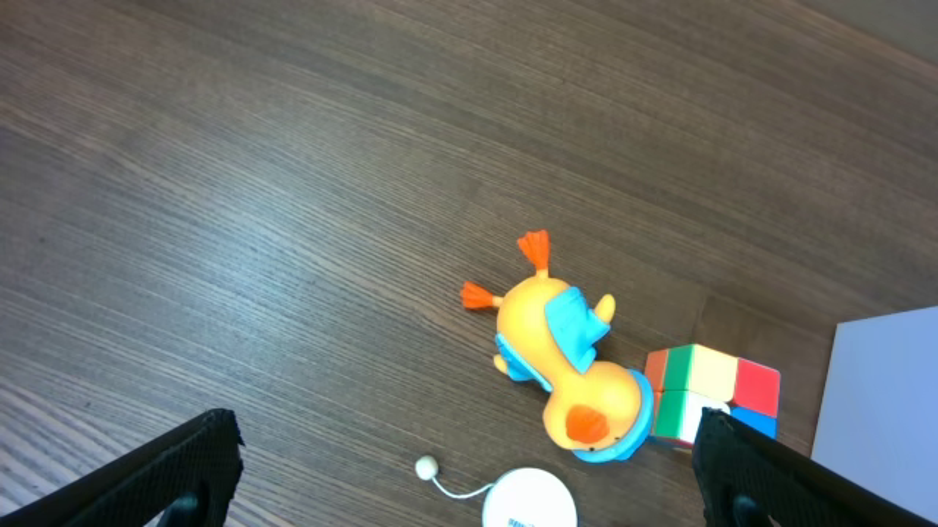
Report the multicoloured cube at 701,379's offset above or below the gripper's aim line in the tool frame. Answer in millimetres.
down by 85
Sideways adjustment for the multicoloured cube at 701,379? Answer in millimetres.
right by 117
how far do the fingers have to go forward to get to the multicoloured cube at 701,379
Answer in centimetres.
11.9
